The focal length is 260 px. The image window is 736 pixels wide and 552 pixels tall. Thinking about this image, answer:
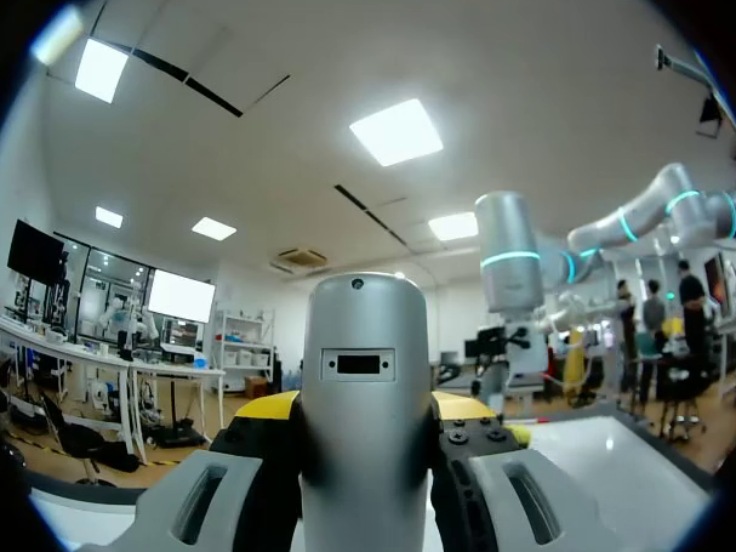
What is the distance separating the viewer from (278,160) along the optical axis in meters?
2.209

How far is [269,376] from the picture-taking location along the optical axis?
4.456 metres

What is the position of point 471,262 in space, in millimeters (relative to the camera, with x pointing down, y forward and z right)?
(-247, 4341, 1840)

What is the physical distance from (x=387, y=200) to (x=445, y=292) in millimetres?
2691

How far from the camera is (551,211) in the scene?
8.938ft

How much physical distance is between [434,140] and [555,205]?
200.6 cm

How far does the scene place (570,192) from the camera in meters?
2.265

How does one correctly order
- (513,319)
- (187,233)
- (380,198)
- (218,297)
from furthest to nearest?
(218,297), (187,233), (380,198), (513,319)

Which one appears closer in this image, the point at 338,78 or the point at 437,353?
the point at 338,78

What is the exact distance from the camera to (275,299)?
5211mm

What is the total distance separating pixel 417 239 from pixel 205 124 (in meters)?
3.195

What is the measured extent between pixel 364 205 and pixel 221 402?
8.414ft

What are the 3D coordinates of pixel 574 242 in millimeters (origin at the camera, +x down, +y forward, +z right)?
(-110, 591, 625)

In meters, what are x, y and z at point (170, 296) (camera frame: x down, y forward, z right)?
(0.156, 1.680, -1.653)

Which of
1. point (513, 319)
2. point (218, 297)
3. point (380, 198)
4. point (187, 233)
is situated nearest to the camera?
point (513, 319)

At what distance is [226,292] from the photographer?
436.2 cm

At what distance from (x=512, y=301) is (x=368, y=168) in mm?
2341

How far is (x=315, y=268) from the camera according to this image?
5.062 metres

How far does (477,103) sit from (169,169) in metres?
3.037

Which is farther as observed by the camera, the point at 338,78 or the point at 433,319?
the point at 433,319

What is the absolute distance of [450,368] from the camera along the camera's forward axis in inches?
163.33

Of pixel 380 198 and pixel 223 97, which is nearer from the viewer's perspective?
pixel 223 97

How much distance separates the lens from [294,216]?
321.9cm
